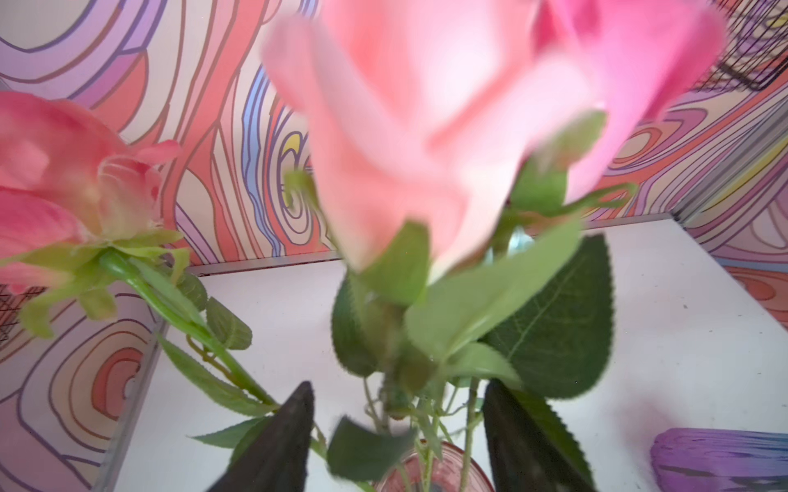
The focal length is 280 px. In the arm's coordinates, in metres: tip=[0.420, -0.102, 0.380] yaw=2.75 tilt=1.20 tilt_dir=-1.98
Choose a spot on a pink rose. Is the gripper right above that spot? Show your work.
Pink rose: pixel (80, 185)
Where the gripper would land: (383, 479)
Gap right in the image: about -0.105 m
Gap up in the image: about 0.051 m
Image right, in the arm's axes = (cos(yaw), sin(yaw)) = (cos(2.75), sin(2.75)) = (-0.924, 0.382)
Image up, in the arm's axes = (-sin(yaw), cos(yaw)) = (-0.382, -0.924)
Move = gap right * image right + gap up * image up = -0.105 * (-0.924, 0.382) + 0.051 * (-0.382, -0.924) = (0.078, -0.087) m
New position = tip + move = (0.420, -0.102) + (0.078, -0.087) = (0.498, -0.189) m
Length of the move = sqrt(0.078^2 + (-0.087)^2) = 0.117 m
Lined up (within 0.02 m)? 0.117 >= 0.02, so no
